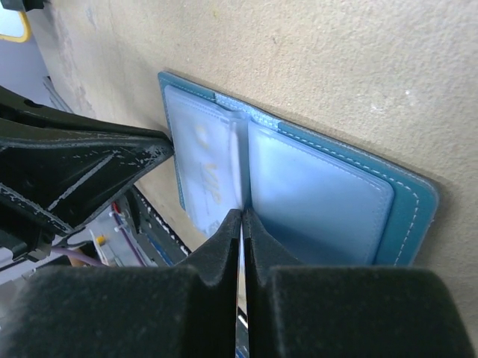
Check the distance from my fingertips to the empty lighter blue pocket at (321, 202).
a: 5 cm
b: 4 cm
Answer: a
